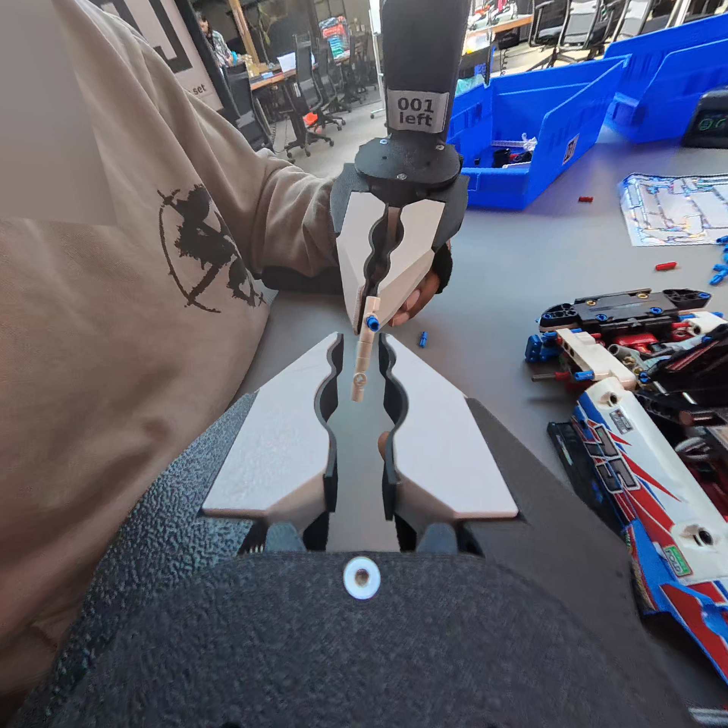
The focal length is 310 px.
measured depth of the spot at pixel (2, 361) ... 6.1 in
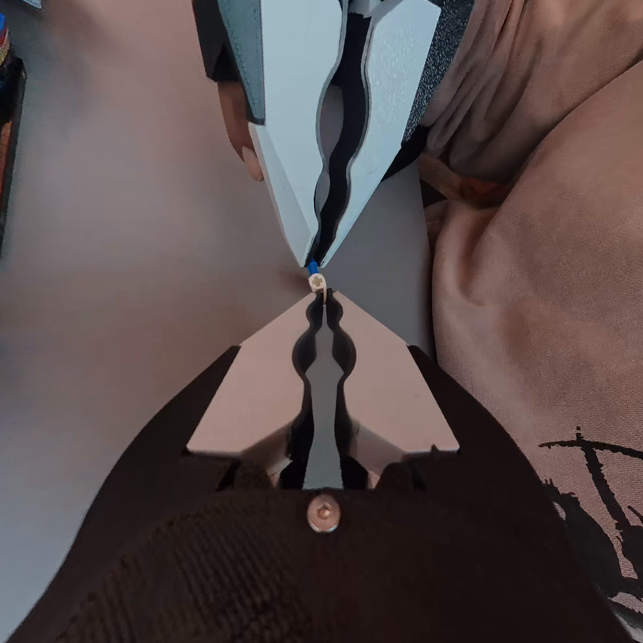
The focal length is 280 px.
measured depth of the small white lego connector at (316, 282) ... 5.5 in
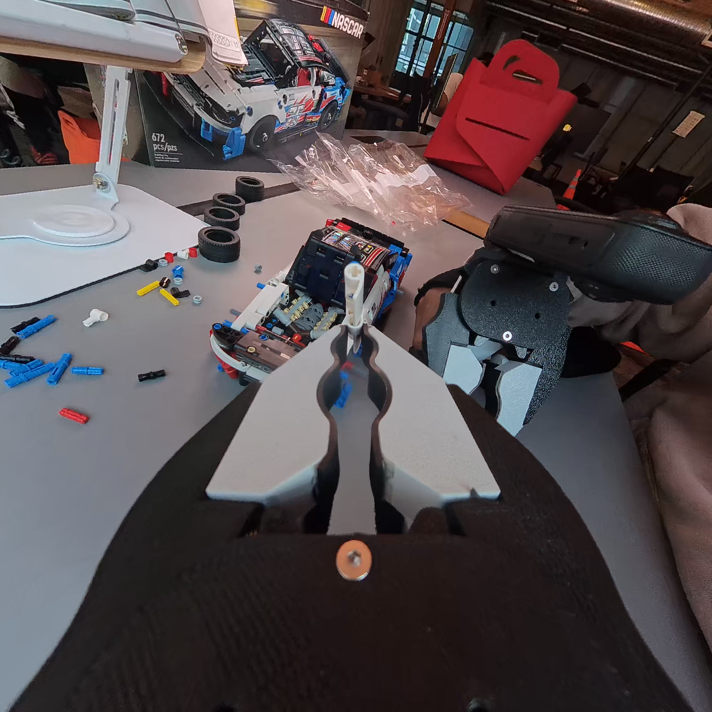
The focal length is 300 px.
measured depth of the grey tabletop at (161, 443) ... 7.3 in
